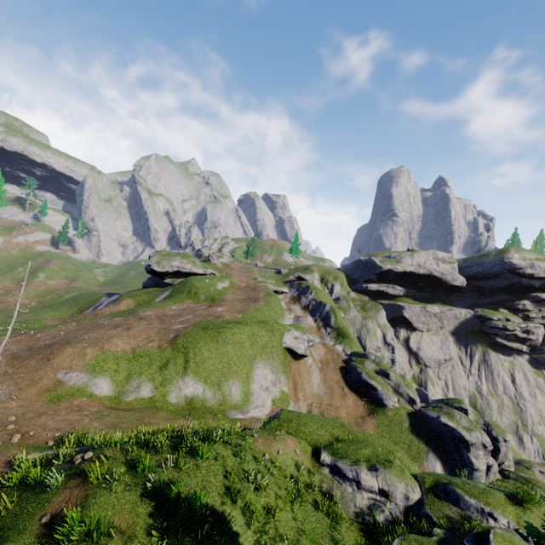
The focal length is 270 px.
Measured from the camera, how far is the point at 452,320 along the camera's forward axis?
59.8 m

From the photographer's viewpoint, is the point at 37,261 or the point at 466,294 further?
the point at 37,261

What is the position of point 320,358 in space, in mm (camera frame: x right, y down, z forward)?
(6152, 11052, 34844)

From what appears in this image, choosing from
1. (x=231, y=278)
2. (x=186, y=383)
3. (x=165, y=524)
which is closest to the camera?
(x=165, y=524)

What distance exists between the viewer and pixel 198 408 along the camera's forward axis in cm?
2198

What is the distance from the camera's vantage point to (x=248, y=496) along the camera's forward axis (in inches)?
424

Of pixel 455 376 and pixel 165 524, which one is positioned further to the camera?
pixel 455 376

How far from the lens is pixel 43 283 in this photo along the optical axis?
67625 millimetres

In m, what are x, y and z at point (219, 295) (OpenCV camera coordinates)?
(-8.11, 3.57, 41.50)

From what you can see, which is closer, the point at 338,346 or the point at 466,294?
the point at 338,346

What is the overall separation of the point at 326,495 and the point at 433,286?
200ft

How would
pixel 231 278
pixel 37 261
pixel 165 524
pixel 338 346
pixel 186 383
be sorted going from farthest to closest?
pixel 37 261, pixel 231 278, pixel 338 346, pixel 186 383, pixel 165 524

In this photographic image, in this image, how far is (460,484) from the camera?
1382 centimetres

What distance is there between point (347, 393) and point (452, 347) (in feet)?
135

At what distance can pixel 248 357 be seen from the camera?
1064 inches

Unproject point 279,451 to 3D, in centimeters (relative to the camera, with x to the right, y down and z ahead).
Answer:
(39, 964, 1466)

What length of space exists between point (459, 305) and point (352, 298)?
2933cm

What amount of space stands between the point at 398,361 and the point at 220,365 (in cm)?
4205

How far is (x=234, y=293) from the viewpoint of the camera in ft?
148

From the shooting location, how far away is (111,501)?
895 centimetres

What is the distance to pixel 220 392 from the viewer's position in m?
24.0

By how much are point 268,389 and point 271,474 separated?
45.2ft

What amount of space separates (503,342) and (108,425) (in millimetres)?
70576
